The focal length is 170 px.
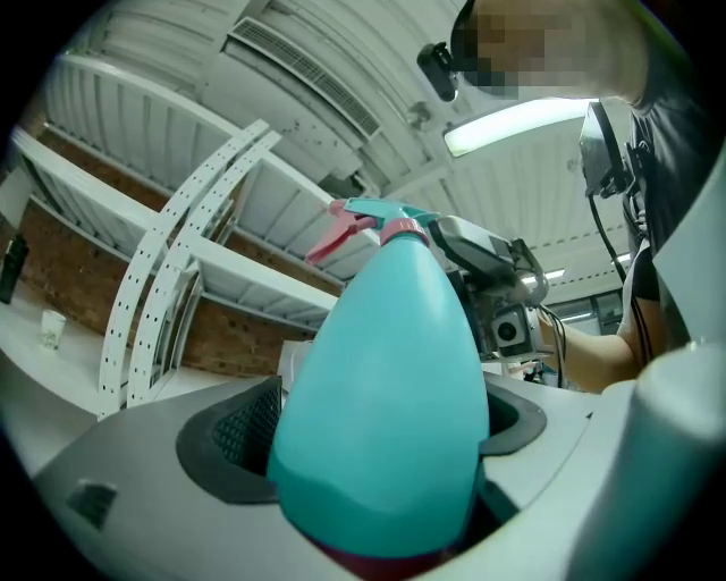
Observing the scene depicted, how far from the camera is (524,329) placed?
0.384 feet

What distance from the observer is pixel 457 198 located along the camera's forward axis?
5.367 ft

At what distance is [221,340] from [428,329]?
1141mm

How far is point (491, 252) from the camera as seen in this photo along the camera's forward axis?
0.11 m

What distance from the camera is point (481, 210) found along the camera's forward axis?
5.612 feet

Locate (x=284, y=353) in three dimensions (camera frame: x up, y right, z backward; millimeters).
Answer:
(-331, -453, -830)

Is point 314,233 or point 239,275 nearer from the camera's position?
point 239,275

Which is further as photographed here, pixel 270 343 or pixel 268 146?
pixel 270 343

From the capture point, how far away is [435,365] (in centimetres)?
6.0

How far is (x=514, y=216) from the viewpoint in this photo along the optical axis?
1643 millimetres

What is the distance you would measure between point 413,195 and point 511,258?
6.337 ft

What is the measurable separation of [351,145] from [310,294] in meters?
1.24

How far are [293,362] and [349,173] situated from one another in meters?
1.40

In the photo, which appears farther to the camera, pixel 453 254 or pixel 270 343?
pixel 270 343

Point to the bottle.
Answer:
(379, 409)

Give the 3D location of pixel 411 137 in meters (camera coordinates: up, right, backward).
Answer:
(1.316, 0.356, -1.165)

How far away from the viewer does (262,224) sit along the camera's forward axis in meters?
0.88

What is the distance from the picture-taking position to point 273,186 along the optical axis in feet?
2.09
